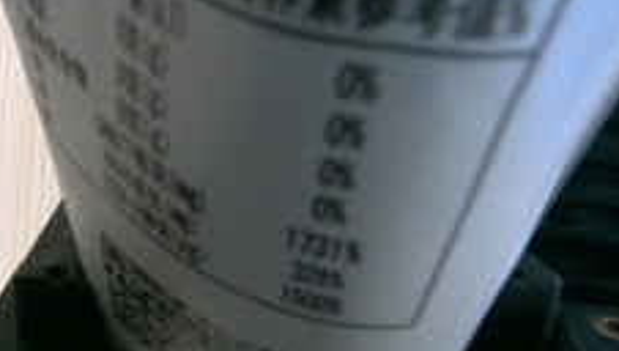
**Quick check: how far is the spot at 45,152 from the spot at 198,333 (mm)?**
Going straight from the spot at 45,152 to the spot at 198,333 covers 264 mm.

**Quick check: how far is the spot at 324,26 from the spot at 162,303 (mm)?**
Going straight from the spot at 324,26 to the spot at 162,303 covers 37 mm.

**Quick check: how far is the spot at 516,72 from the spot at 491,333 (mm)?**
Going straight from the spot at 516,72 to the spot at 491,333 covers 46 mm.

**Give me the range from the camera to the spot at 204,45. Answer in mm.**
From where the picture was taken, the spot at 204,45 is about 44 mm away.

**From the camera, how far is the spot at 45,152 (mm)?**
The camera depth at the spot at 45,152 is 294 mm.

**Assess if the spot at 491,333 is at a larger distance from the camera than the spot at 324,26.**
Yes.

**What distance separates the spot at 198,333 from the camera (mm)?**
Along the camera's viewing axis, the spot at 198,333 is 64 mm out.

